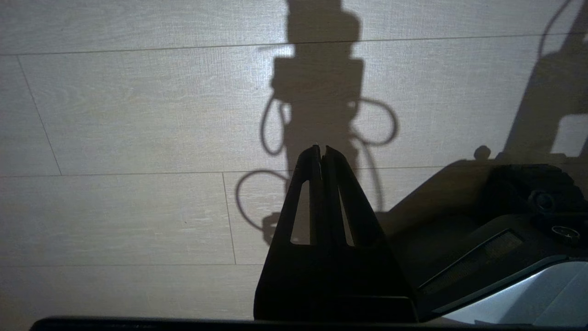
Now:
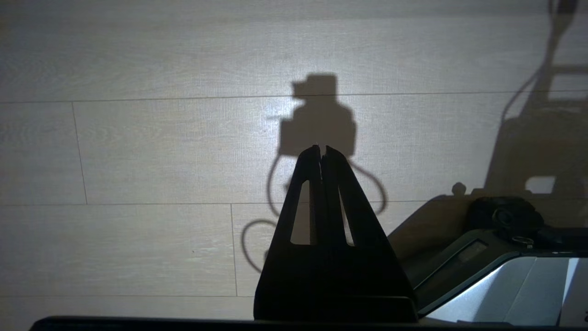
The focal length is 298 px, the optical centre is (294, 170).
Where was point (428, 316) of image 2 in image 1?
[445, 316]
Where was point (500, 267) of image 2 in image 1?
[540, 272]
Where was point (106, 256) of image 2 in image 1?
[94, 228]
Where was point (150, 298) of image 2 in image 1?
[146, 267]
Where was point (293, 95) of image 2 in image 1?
[290, 43]
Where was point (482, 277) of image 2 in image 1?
[516, 281]
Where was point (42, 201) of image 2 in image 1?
[10, 172]
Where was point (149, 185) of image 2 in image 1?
[128, 154]
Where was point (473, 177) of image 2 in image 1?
[500, 139]
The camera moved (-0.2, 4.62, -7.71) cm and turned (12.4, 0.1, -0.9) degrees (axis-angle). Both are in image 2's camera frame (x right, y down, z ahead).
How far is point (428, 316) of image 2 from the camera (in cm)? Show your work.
In image 1: (445, 316)
Lens distortion: small
With the camera's turn undone = (445, 316) rotated by (-12.4, -0.1, 0.9) degrees = (463, 410)
Shift in y = 410 - 316 = 94 px
Pixels from centre = 410 - 170 = 240 px
Depth = (focal length * move down - pixels from centre * move ahead) / shift = (298 * 4.62 - 240 * (-7.71)) / 94 = (1376.76 - (-1850.4)) / 94 = 3227.16 / 94 = 34.3 cm
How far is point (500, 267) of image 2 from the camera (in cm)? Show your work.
In image 1: (540, 272)
Lens distortion: small
With the camera's turn undone = (540, 272) rotated by (-12.4, -0.1, 0.9) degrees = (563, 355)
Shift in y = 355 - 267 = 88 px
Pixels from centre = 355 - 170 = 185 px
Depth = (focal length * move down - pixels from centre * move ahead) / shift = (298 * 4.62 - 185 * (-7.71)) / 88 = (1376.76 - (-1426.35)) / 88 = 2803.11 / 88 = 31.9 cm
